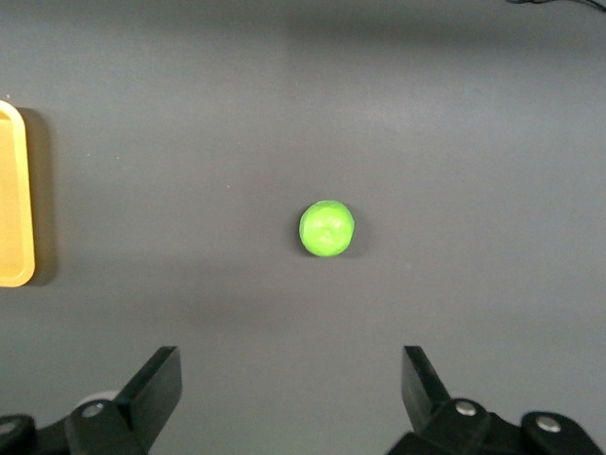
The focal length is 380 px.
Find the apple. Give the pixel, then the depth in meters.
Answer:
(326, 229), 0.488 meters

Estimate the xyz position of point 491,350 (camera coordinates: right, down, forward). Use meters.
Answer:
(0.296, 0.193, 0.584)

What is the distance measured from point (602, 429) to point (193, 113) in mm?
809

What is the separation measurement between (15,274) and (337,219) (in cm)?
48.4

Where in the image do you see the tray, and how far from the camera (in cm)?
(12, 206), 56.2 cm

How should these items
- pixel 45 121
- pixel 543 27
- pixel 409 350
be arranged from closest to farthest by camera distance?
pixel 409 350 → pixel 543 27 → pixel 45 121

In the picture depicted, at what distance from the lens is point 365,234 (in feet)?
1.829

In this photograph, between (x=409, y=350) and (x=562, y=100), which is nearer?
(x=409, y=350)

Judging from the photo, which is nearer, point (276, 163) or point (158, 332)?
point (276, 163)

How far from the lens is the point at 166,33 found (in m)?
0.517

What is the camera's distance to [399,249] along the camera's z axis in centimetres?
56.0

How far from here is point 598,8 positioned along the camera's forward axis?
0.498 m

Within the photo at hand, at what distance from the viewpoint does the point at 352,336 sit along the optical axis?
1.920 ft

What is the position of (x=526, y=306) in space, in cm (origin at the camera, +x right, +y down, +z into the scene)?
(34.4, 12.1, 57.0)

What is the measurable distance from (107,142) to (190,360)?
0.354 meters

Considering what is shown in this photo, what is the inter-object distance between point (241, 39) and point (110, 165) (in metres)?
0.259

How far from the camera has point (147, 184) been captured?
553 mm

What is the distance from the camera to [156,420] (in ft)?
0.426

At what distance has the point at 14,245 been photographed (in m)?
0.572
